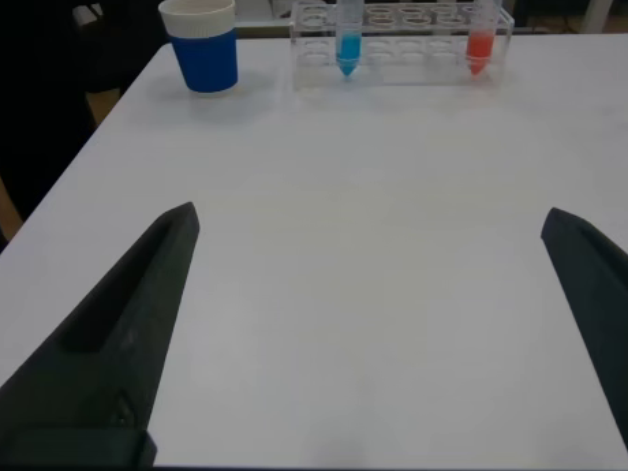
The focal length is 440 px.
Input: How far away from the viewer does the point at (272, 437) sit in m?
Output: 0.224 metres
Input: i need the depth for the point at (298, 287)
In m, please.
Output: 0.294 metres
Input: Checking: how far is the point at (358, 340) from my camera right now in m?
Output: 0.262 metres
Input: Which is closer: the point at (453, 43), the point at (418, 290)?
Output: the point at (418, 290)
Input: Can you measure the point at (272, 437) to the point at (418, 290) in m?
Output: 0.129 metres
